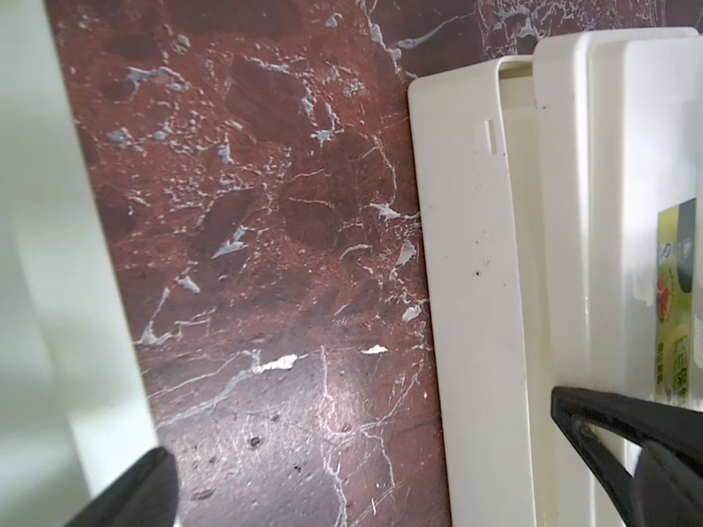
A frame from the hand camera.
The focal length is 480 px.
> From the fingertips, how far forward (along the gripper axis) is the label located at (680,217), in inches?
~4.2 in
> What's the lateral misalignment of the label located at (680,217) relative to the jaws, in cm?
right 11.4 cm
